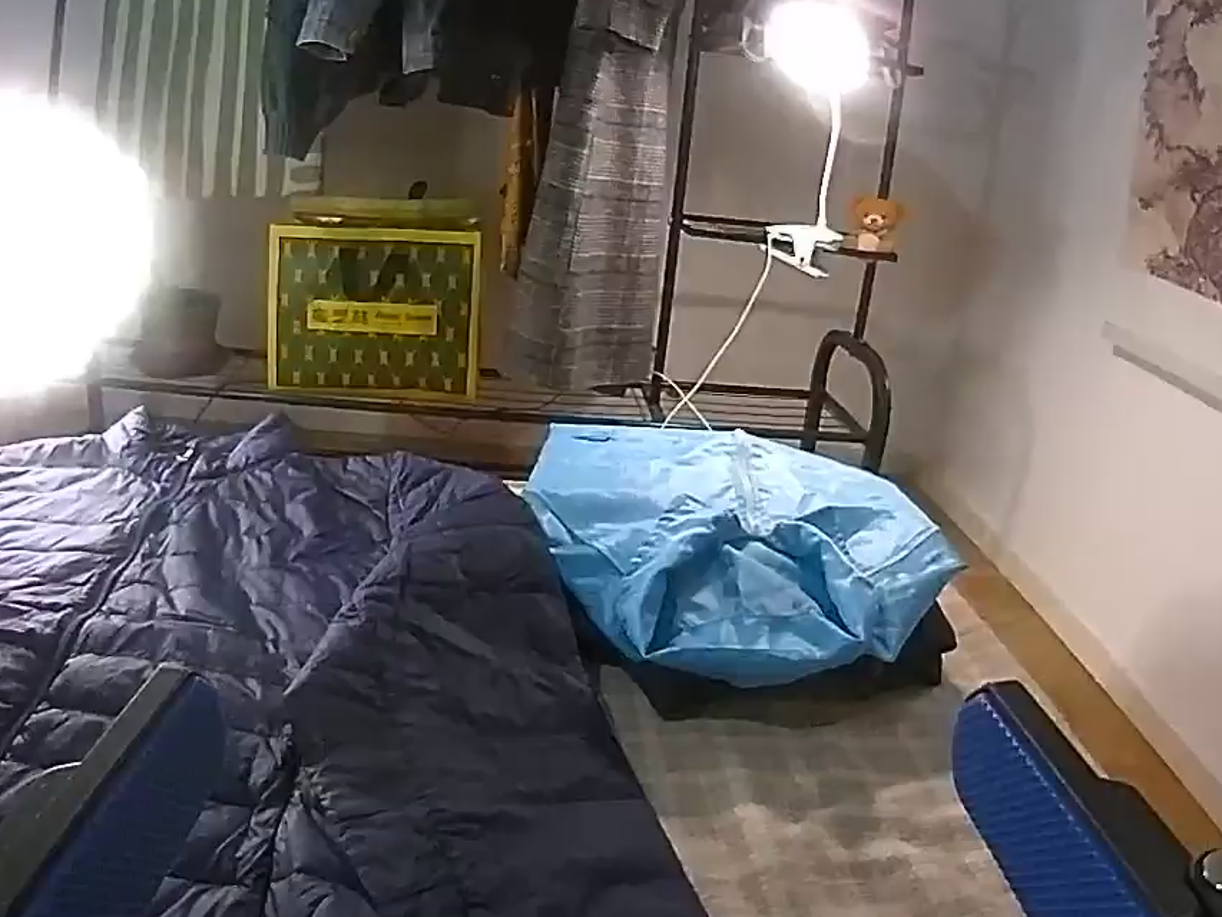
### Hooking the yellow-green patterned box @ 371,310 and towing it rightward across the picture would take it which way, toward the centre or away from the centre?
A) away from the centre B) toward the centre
B)

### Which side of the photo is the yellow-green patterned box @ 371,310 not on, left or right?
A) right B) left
A)

